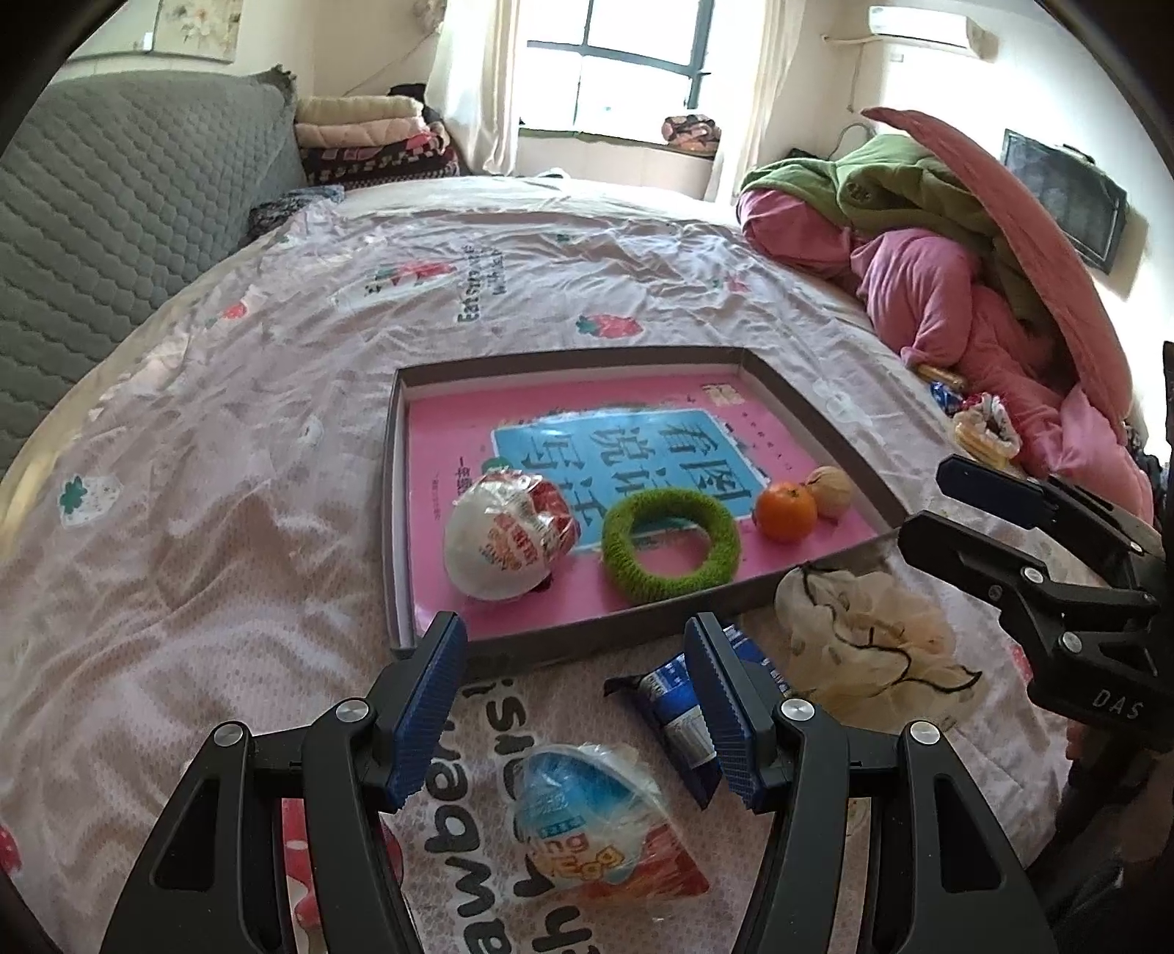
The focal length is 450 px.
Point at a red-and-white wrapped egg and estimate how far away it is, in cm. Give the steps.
Location: (507, 536)
Endpoints: (463, 492), (544, 581)
Size in the image = √((544 - 463)² + (581 - 492)²) = 120 px
Actual size ≈ 5.3 cm
Distance = focal length · actual size / size in the image = 450 · 5.3 / 120 = 19.9 cm
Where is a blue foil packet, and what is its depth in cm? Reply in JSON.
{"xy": [679, 716], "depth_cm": 15.9}
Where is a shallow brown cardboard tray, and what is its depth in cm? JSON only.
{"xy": [393, 514], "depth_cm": 22.5}
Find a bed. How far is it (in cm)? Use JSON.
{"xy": [221, 456], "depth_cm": 25.0}
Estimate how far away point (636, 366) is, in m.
0.37
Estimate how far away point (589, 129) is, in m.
2.08
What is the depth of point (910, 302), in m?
0.53
